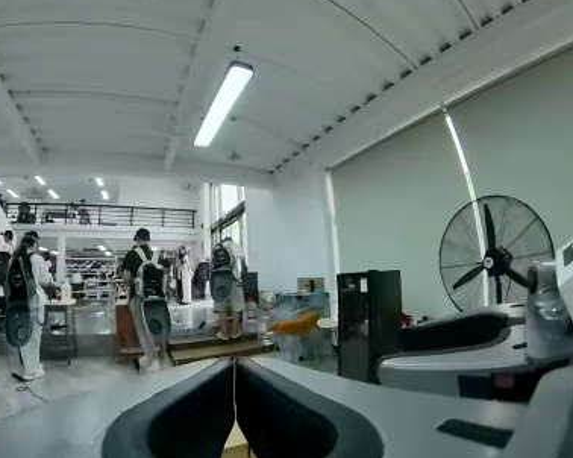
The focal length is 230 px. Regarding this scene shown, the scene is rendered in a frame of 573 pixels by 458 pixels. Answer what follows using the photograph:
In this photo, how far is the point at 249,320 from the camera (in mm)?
3115

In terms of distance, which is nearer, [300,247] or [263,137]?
[263,137]

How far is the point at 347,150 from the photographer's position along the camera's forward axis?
2.86 meters

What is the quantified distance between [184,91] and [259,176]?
212.5 cm

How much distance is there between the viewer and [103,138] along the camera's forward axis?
2.14m

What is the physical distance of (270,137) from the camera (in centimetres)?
286.5

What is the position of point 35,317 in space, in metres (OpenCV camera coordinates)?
(-2.358, 0.849, 1.266)

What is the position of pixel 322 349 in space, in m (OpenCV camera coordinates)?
(0.479, 1.440, 2.615)

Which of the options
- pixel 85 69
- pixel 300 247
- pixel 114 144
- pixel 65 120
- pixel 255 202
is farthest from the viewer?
pixel 255 202

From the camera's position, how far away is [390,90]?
2159mm

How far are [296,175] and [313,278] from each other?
61.16 inches

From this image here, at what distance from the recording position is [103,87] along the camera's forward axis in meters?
1.47

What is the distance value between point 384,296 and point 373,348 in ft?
1.26

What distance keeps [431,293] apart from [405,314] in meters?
0.37

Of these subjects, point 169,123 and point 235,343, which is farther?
point 235,343

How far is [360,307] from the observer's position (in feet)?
5.53

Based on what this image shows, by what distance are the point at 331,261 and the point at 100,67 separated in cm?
318.2

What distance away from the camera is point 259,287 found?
169.19 inches

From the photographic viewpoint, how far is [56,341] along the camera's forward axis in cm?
163.8

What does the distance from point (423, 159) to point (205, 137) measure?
88.55 inches

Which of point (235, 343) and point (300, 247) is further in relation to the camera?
point (300, 247)

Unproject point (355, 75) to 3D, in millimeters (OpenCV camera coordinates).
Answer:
(693, -1416, 1975)

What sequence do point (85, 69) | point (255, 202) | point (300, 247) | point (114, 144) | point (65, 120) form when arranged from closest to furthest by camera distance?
point (85, 69)
point (65, 120)
point (114, 144)
point (300, 247)
point (255, 202)
